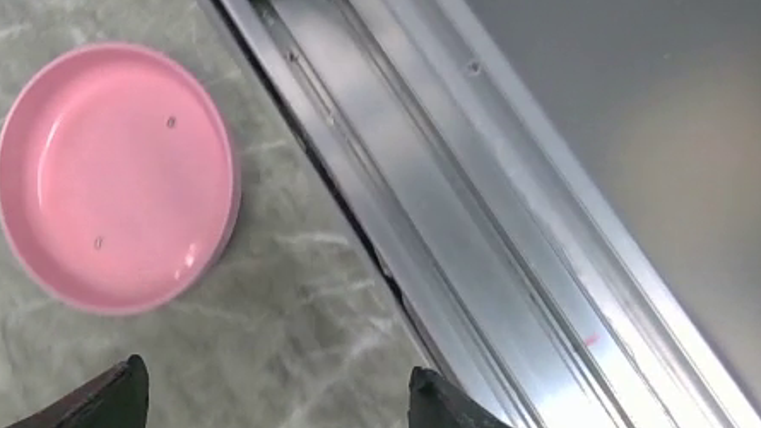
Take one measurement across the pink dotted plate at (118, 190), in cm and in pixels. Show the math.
Actual span ≈ 10.7 cm
Opposite edges: (2, 224), (226, 134)
Apparent span = √((226 − 2)² + (224 − 134)²) = 241 px
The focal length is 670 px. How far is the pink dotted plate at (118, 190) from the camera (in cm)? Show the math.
Distance from the camera = focal length × actual span ÷ apparent span = 670 × 10.7 ÷ 241 = 29.7 cm
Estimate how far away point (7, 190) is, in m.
0.296
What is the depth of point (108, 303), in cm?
28.9
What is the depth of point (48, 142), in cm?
30.5
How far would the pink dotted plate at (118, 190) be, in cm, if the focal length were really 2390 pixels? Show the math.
Distance from the camera = focal length × actual span ÷ apparent span = 2390 × 10.7 ÷ 241 = 106.1 cm
